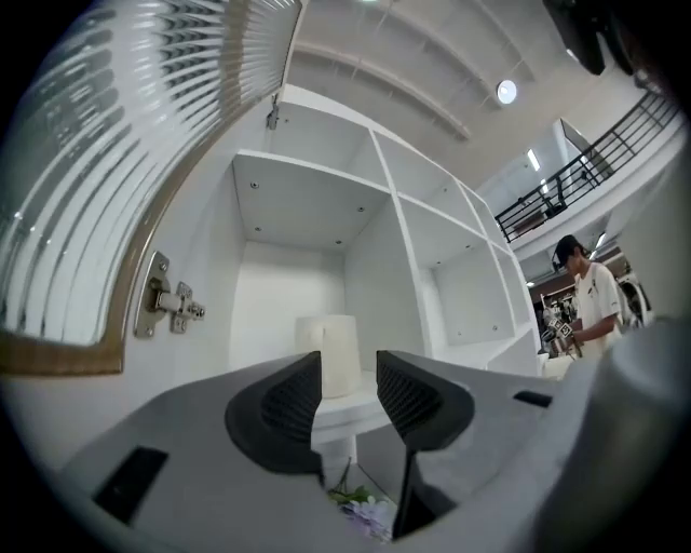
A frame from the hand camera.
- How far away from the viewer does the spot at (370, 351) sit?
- 288 mm
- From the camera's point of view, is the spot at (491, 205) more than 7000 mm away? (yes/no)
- No
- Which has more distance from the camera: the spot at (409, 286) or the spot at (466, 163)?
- The spot at (466, 163)
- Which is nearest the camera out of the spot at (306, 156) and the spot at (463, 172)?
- The spot at (306, 156)
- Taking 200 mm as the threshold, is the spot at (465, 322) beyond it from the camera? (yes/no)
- Yes
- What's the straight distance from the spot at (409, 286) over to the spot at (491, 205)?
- 5552 mm
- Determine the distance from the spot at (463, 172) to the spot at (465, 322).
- 5070 mm
